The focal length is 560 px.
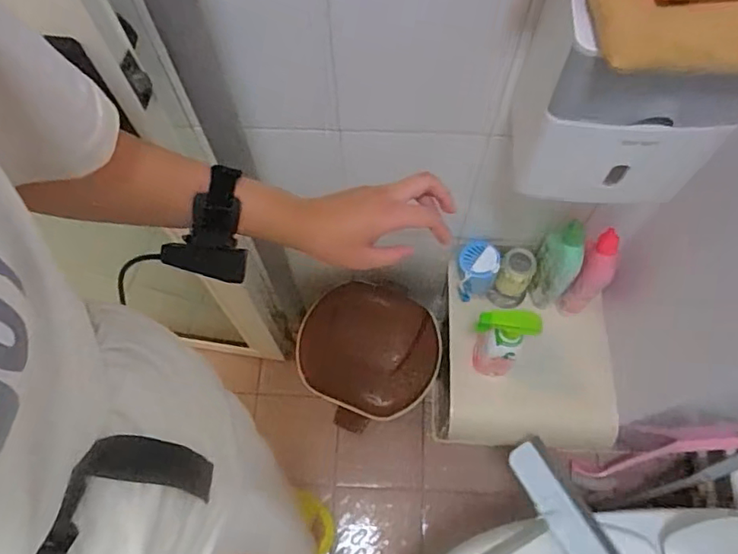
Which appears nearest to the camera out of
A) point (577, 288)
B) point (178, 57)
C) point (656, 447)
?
point (178, 57)

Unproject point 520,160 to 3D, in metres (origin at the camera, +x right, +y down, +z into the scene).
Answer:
(0.156, -0.121, 0.575)

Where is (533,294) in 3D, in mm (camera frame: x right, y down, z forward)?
(306, 33, 1033)

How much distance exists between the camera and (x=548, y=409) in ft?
3.21

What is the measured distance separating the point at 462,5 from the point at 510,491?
1.01 meters

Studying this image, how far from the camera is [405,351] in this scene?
105.7 cm

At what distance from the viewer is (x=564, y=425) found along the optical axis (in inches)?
38.07

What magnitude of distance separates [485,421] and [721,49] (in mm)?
727

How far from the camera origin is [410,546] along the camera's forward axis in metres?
1.21

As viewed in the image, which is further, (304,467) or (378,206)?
(304,467)

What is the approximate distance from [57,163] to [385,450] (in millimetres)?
1076

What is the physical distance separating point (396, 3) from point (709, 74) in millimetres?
342

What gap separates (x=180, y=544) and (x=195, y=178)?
0.28 meters

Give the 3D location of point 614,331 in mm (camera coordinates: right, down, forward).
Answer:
(471, 104, 1067)

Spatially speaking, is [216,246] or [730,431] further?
[730,431]

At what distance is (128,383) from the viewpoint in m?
0.41

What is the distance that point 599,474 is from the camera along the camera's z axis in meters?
1.20

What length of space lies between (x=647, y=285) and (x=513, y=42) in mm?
571

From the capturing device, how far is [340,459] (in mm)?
1264

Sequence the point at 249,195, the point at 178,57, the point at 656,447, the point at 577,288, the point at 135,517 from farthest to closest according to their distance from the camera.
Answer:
the point at 656,447, the point at 577,288, the point at 178,57, the point at 249,195, the point at 135,517

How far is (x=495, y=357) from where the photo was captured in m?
0.91

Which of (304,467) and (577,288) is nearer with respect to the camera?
(577,288)

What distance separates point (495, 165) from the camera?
0.86 metres
